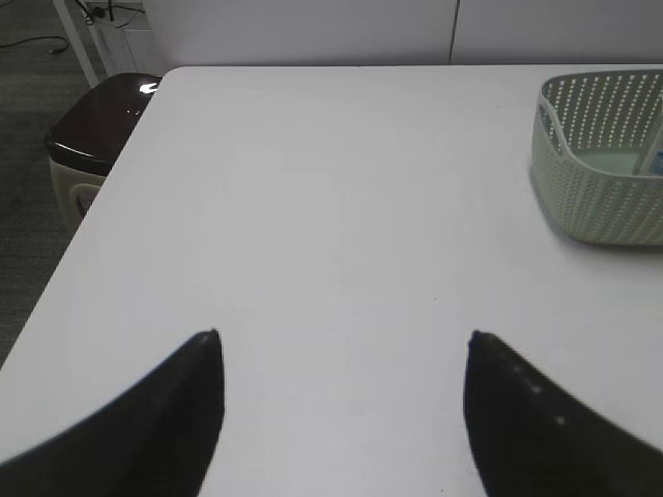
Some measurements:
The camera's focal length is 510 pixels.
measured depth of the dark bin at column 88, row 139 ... 33.1in
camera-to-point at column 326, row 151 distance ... 21.2in
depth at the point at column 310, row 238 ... 17.9in
